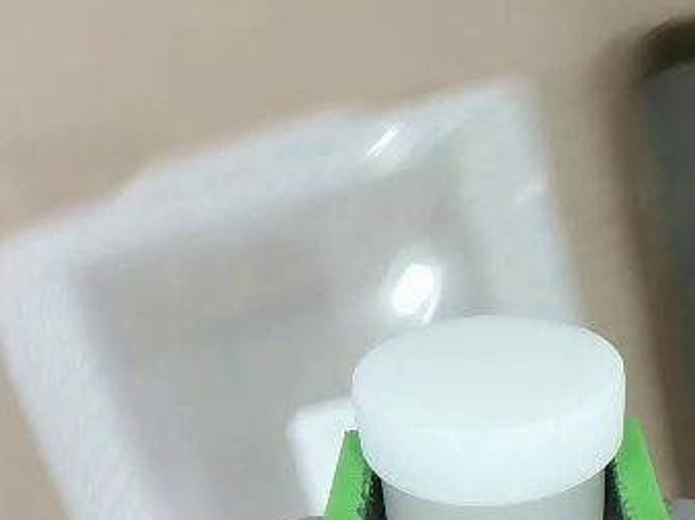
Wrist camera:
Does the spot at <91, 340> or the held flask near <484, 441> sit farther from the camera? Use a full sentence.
Ranking the spot at <91, 340> and the held flask near <484, 441> by depth, the farther comes out as the spot at <91, 340>.

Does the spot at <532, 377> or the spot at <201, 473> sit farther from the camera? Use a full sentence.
Ranking the spot at <532, 377> and the spot at <201, 473> by depth, the farther comes out as the spot at <201, 473>.

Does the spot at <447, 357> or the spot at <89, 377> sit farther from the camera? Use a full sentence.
Ranking the spot at <447, 357> and the spot at <89, 377> by depth, the farther comes out as the spot at <89, 377>.

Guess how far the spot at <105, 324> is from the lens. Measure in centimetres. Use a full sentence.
Seen from the camera, the spot at <105, 324> lies at a depth of 34.1 cm.

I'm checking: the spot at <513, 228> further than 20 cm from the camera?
yes

